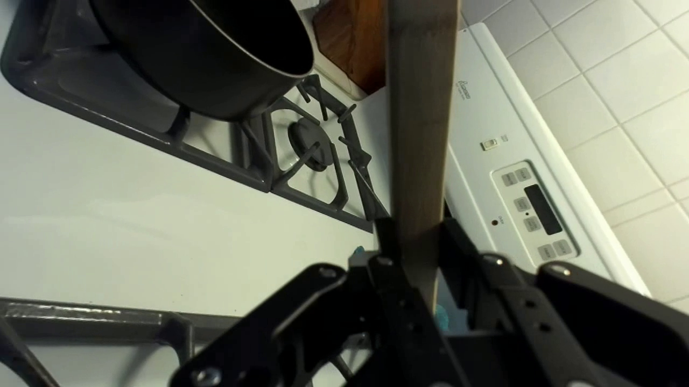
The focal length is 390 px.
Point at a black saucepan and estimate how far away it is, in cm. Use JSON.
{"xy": [207, 56], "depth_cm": 29.3}
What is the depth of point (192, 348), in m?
0.26
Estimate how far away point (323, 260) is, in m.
0.45
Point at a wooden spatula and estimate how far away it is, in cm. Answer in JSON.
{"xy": [422, 135], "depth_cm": 13.4}
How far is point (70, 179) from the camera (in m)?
0.27
